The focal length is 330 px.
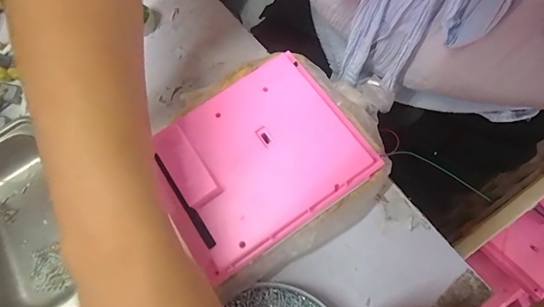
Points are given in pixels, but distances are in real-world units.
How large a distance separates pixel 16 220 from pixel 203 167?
20.9 centimetres

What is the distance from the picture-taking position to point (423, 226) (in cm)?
28.6

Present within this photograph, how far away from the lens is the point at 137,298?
6.38 inches

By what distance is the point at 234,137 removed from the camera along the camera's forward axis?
0.265 m

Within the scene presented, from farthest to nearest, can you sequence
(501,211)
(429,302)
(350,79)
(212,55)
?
1. (501,211)
2. (212,55)
3. (350,79)
4. (429,302)

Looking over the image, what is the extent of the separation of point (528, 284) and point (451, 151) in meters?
0.349

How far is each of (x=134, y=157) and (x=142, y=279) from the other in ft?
0.210

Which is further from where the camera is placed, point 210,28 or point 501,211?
point 501,211

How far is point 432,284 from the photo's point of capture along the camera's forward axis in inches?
10.84

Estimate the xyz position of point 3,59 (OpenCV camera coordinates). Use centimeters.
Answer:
(-28.7, -10.1, 35.6)

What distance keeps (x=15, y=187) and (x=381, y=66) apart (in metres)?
0.365

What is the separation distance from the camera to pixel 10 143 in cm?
31.7

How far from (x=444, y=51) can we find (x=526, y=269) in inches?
21.97

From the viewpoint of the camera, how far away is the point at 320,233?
0.259 meters

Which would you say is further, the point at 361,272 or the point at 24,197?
the point at 24,197

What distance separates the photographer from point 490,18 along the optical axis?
0.193 m

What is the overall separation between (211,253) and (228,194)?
44 millimetres

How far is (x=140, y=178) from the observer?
18.1 centimetres

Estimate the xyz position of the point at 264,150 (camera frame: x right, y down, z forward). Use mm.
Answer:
(-6, -2, 262)

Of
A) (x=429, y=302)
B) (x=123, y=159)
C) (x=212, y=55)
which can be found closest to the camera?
(x=123, y=159)

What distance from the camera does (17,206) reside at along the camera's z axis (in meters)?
0.320

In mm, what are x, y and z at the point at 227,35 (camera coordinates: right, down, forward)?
(-48, -130, 365)

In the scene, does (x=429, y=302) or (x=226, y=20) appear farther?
(x=226, y=20)
